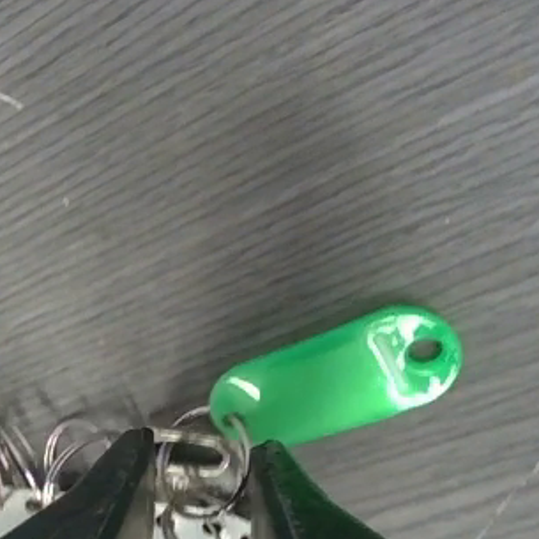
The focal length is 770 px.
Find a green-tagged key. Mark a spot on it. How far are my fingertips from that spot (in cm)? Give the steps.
Where the fingertips would meet: pixel (199, 457), depth ≈ 14.9 cm
Green-tagged key: pixel (366, 371), depth ≈ 14.0 cm
Forward = object depth - fingertip depth = 14.0 - 14.9 = -0.9 cm
Right of the fingertips ≈ 3.1 cm
Down from the fingertips ≈ -1.7 cm
Straight-line distance = √(forward² + right² + down²) = √((-0.9)² + 3.1² + (-1.7)²) = 3.6 cm
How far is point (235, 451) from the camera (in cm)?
15.4
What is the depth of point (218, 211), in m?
0.14
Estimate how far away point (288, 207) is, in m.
0.14
